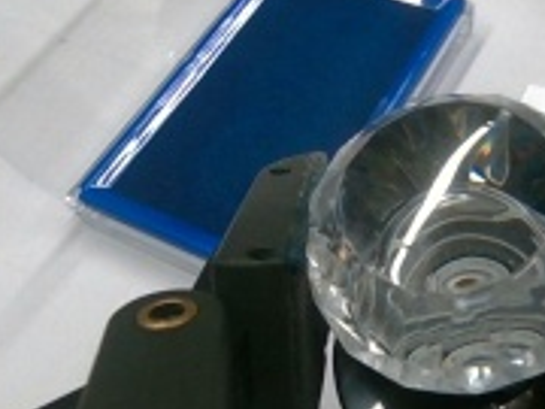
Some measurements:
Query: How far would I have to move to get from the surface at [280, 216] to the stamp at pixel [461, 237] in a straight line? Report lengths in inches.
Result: 1.0 inches
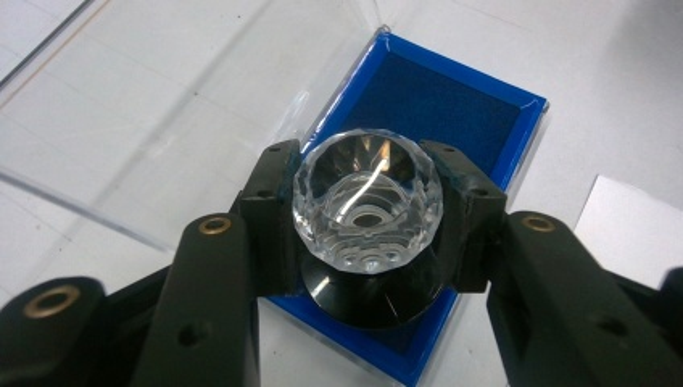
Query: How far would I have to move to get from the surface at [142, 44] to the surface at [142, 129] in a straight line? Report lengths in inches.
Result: 2.2 inches
